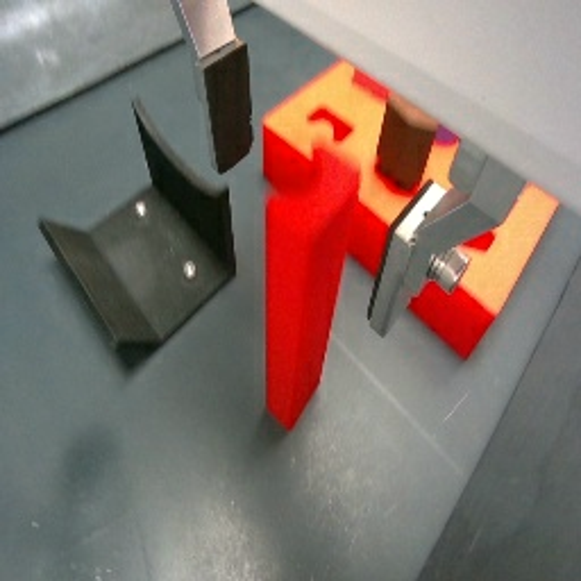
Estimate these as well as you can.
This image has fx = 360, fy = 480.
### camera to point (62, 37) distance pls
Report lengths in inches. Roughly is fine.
~16 inches

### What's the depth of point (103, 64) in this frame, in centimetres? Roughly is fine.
~43 centimetres

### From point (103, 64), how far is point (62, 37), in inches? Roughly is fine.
~2 inches

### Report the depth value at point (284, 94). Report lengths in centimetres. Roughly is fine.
~44 centimetres

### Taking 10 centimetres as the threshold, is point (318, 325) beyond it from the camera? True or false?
True

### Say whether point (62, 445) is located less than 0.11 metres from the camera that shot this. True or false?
False

